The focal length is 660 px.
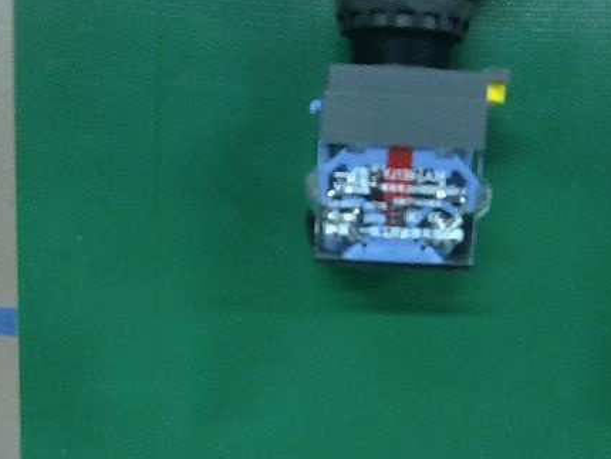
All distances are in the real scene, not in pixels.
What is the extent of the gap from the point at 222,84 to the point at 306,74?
0.020m

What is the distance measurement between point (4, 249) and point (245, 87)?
118mm

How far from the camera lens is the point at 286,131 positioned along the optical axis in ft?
0.516

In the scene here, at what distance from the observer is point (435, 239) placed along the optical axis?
135mm

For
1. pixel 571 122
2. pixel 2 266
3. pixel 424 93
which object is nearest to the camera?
pixel 424 93

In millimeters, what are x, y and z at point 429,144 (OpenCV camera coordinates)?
(25, -17, 132)

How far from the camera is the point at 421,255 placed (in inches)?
5.33

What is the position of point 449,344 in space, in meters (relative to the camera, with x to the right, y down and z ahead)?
(0.035, 0.028, 0.160)

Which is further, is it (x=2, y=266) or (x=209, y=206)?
(x=2, y=266)

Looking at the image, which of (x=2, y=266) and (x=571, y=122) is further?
(x=2, y=266)

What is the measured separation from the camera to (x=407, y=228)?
0.135 meters

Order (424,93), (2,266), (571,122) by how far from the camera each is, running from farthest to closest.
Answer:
(2,266) → (571,122) → (424,93)

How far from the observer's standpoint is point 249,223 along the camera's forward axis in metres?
0.159

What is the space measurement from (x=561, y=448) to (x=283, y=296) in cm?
8.0

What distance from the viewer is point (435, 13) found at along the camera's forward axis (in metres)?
0.134

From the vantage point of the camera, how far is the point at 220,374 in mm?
161

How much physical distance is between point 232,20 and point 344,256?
0.203ft

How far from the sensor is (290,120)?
157mm

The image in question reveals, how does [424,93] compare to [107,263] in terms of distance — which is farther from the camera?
[107,263]

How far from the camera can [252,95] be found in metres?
0.157

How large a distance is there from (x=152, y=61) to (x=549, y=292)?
10.8 cm

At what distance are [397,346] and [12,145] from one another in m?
0.145

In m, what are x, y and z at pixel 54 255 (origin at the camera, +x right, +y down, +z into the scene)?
(-0.059, 0.006, 0.158)
